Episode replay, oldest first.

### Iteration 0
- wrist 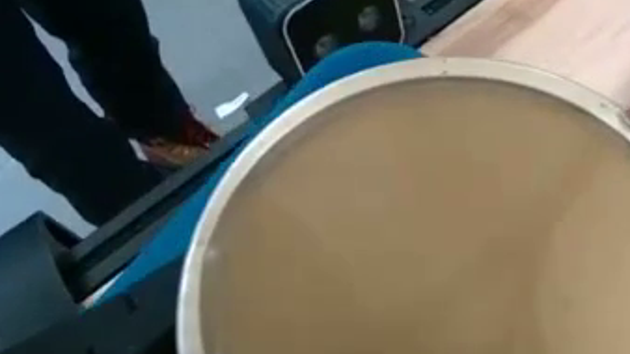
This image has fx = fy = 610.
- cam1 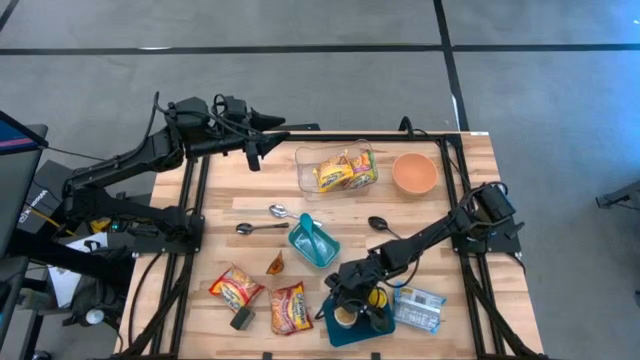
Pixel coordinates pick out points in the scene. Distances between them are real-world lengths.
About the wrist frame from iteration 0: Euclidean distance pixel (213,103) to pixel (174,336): 1269 millimeters

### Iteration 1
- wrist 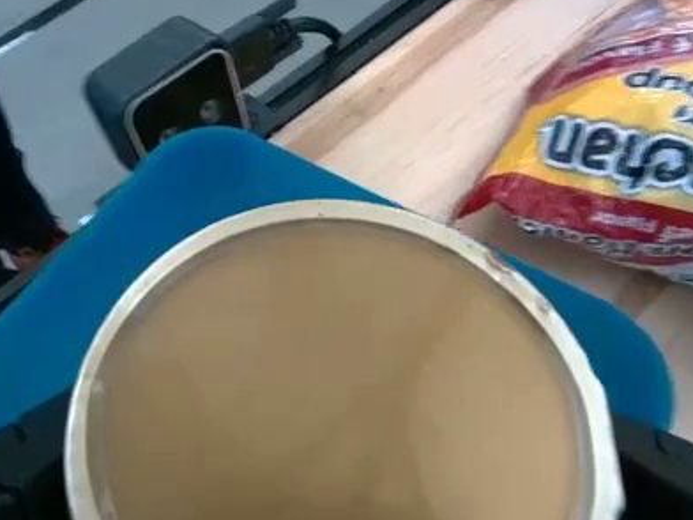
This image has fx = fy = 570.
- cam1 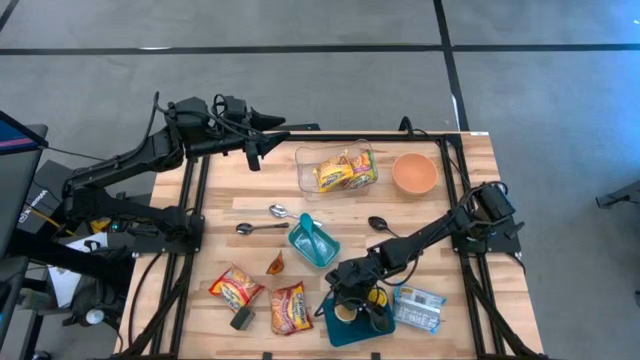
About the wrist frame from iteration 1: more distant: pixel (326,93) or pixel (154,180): pixel (326,93)
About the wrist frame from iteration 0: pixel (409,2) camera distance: 239 millimeters
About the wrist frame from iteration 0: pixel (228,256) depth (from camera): 72 millimeters
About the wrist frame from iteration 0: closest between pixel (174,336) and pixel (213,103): pixel (174,336)
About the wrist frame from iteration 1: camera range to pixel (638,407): 109 millimeters
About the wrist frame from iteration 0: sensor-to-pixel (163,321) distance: 71 millimeters
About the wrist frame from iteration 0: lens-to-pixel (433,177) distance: 72 millimeters
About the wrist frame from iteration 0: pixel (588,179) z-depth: 68 millimeters
